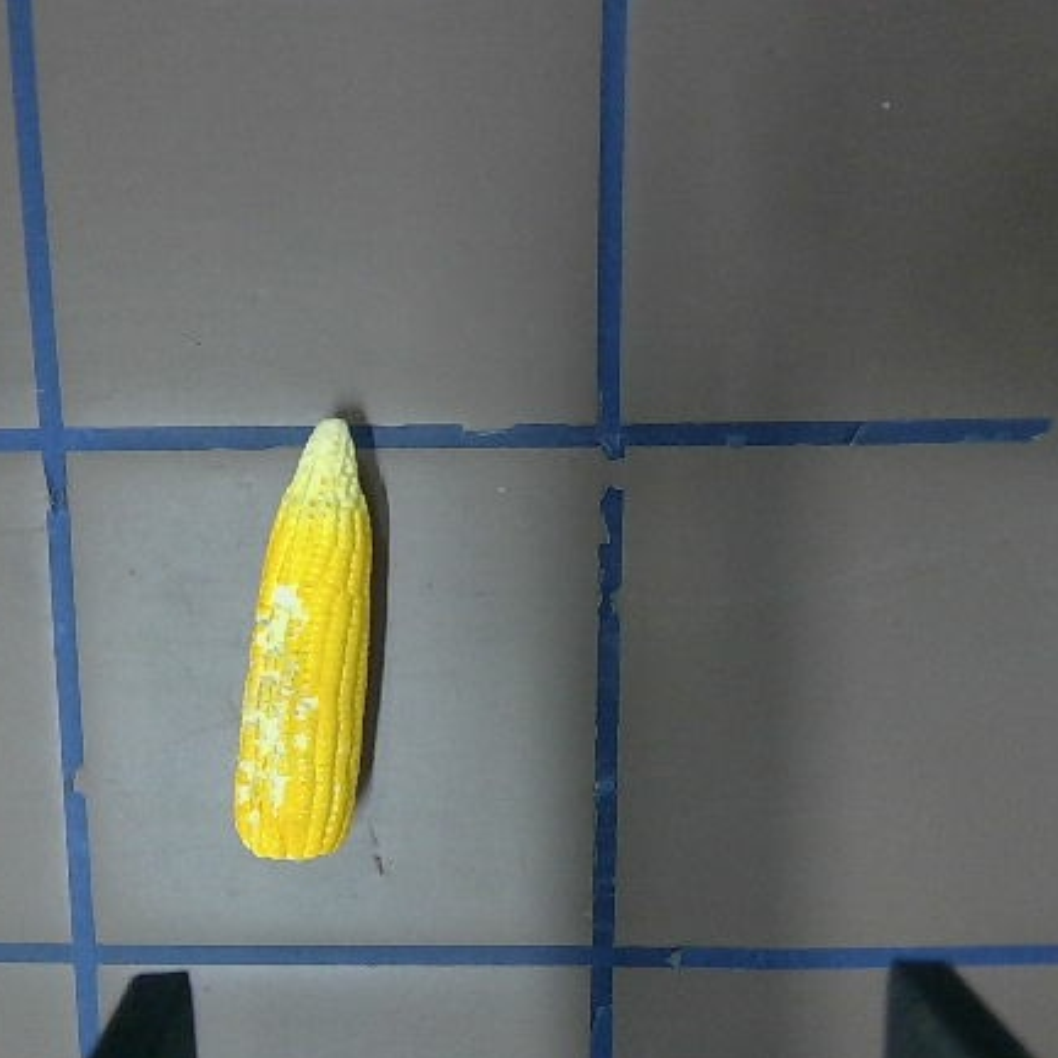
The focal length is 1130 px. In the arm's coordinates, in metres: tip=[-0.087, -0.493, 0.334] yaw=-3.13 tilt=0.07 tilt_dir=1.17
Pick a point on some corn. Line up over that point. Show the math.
Corn: at (302, 711)
Spot straight below the gripper: (492, 588)
Gap right in the image ≈ -0.080 m
Gap up in the image ≈ -0.045 m
Image right, in the arm's axes = (cos(yaw), sin(yaw)) = (cos(-3.13), sin(-3.13)) = (-1.000, -0.012)
Image up, in the arm's axes = (-sin(yaw), cos(yaw)) = (0.012, -1.000)
Move = gap right × image right + gap up × image up = -0.080 × (-1.000, -0.012) + (-0.045) × (0.012, -1.000) = (0.079, 0.046) m
Target = tip + move = (-0.087, -0.493) + (0.079, 0.046) = (-0.008, -0.447) m
Length of the move = √(0.079² + 0.046²) = 0.091 m
Lined up before moving (within 0.02 m)? 0.091 ≥ 0.02, so no
